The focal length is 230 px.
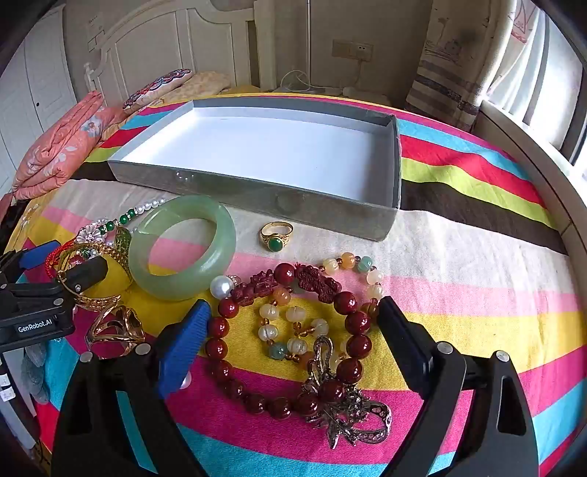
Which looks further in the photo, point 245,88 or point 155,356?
point 245,88

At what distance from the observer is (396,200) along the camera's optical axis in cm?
12.7

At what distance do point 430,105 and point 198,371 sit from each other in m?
0.86

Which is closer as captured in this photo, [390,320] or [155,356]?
[155,356]

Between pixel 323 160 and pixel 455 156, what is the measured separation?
0.19 meters

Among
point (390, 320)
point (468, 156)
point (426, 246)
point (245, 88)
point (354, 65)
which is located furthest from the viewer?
point (245, 88)

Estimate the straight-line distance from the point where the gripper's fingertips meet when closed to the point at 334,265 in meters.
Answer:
0.03

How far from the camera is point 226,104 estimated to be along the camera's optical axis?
0.27 meters

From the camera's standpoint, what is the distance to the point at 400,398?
8.7cm

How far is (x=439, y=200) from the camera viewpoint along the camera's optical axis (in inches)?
6.80

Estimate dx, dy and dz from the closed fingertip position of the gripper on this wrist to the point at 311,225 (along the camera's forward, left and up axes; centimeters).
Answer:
(2.6, -1.0, 4.8)

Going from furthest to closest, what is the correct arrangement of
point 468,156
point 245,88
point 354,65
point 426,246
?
point 245,88 → point 354,65 → point 468,156 → point 426,246

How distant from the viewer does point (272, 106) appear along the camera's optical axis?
259 mm

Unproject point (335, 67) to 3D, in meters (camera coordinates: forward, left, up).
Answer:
(0.802, -0.185, 0.809)

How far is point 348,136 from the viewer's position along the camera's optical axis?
0.768 feet

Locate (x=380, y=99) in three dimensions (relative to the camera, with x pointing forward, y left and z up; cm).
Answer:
(79.1, -37.3, 62.4)

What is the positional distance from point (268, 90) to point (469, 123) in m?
0.89

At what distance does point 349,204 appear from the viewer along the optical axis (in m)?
0.13

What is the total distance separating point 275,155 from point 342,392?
0.661 feet

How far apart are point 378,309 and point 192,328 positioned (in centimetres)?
9.2

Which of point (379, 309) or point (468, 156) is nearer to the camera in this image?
point (379, 309)

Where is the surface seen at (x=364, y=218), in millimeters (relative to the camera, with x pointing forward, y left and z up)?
(132, -42, 15)

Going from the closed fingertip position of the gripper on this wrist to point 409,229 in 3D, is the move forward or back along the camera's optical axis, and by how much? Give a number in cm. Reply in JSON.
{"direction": "forward", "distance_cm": 2.4}

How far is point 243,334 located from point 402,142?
0.888ft

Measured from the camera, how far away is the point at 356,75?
31.85 inches

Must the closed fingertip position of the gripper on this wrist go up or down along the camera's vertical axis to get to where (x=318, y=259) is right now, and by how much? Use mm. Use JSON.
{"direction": "up", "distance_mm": 26}

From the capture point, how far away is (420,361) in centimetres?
6.4
